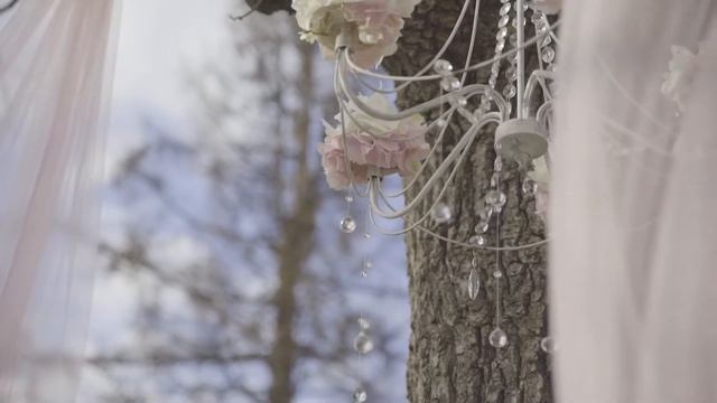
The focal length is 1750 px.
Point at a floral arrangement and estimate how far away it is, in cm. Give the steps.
Pixel: (372, 146)
Edge pixels: (322, 157), (427, 129)
Span in pixels = sqrt((427 - 322)**2 + (157 - 129)**2) = 109 px
Actual span ~ 13.3 cm
Distance = focal length * actual span / span in pixels = 1750 * 13.3 / 109 = 213.5 cm
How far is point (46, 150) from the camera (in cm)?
208.8
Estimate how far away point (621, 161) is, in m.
1.58
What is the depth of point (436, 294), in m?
2.59
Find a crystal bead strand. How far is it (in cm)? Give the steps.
Pixel: (496, 207)
Edge pixels: (496, 156), (499, 346)
Span in pixels = sqrt((499 - 496)**2 + (346 - 156)**2) = 190 px
Actual span ~ 21.9 cm
Distance = focal length * actual span / span in pixels = 1750 * 21.9 / 190 = 201.7 cm
